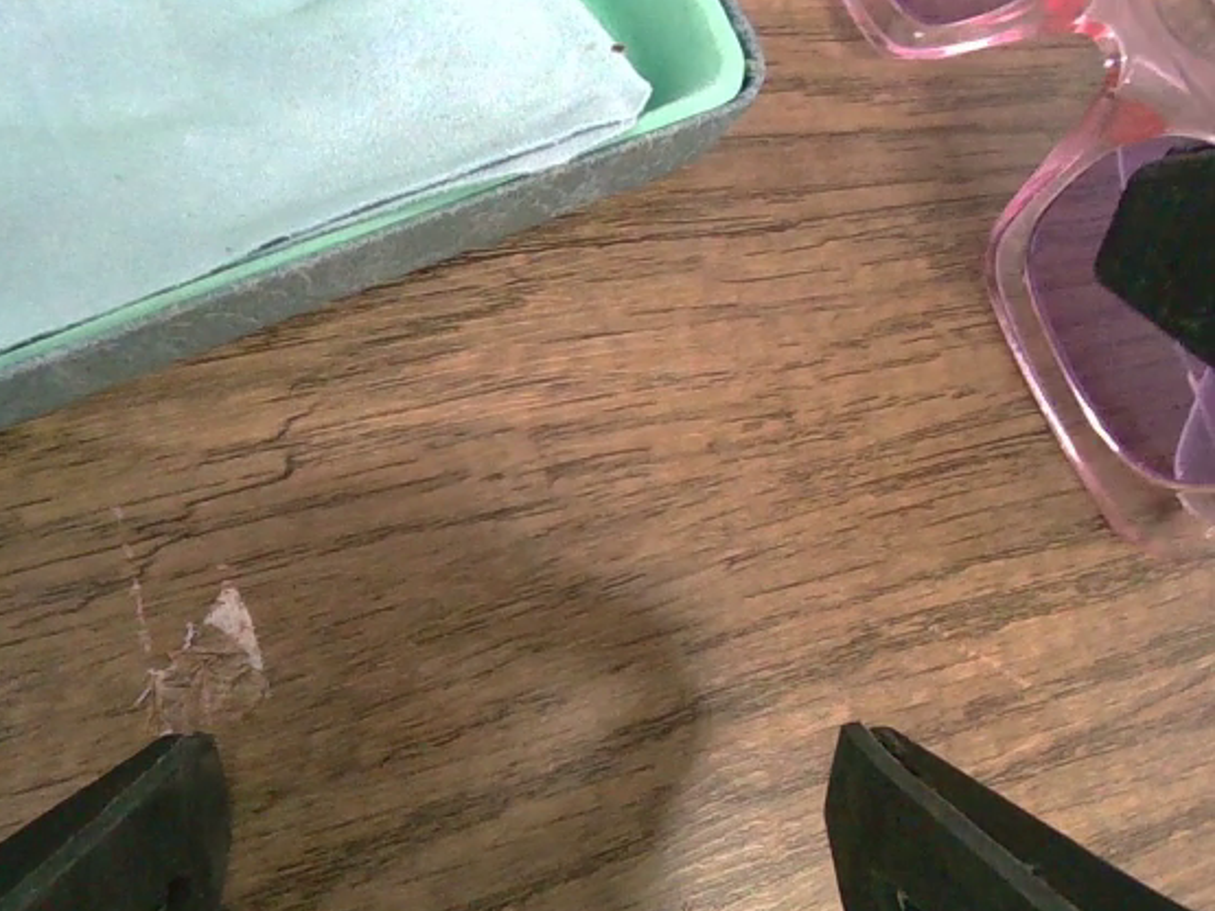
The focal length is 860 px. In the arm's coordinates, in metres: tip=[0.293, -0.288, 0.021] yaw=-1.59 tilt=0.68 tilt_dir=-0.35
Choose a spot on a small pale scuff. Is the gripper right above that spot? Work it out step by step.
Small pale scuff: at (211, 682)
Going straight down, the gripper lands at: (503, 767)
Gap right in the picture ≈ -0.036 m
Gap up in the picture ≈ 0.011 m
Picture right, in the arm's axes = (cos(yaw), sin(yaw)) = (cos(-1.59), sin(-1.59)) = (-0.019, -1.000)
Picture up, in the arm's axes = (-sin(yaw), cos(yaw)) = (1.000, -0.019)
Move = gap right × picture right + gap up × picture up = -0.036 × (-0.019, -1.000) + 0.011 × (1.000, -0.019) = (0.012, 0.036) m
Goal = tip + move = (0.293, -0.288) + (0.012, 0.036) = (0.305, -0.252) m
Length of the move = √(0.012² + 0.036²) = 0.038 m
Lined up (within 0.02 m)? 0.038 ≥ 0.02, so no
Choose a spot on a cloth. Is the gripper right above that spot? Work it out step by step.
Cloth: at (64, 123)
Going straight down, the gripper lands at: (503, 767)
Gap right in the picture ≈ -0.058 m
Gap up in the picture ≈ 0.080 m
Picture right, in the arm's axes = (cos(yaw), sin(yaw)) = (cos(-1.59), sin(-1.59)) = (-0.019, -1.000)
Picture up, in the arm's axes = (-sin(yaw), cos(yaw)) = (1.000, -0.019)
Move = gap right × picture right + gap up × picture up = -0.058 × (-0.019, -1.000) + 0.080 × (1.000, -0.019) = (0.081, 0.056) m
Goal = tip + move = (0.293, -0.288) + (0.081, 0.056) = (0.374, -0.232) m
Length of the move = √(0.081² + 0.056²) = 0.098 m
Lined up (within 0.02 m)? 0.098 ≥ 0.02, so no
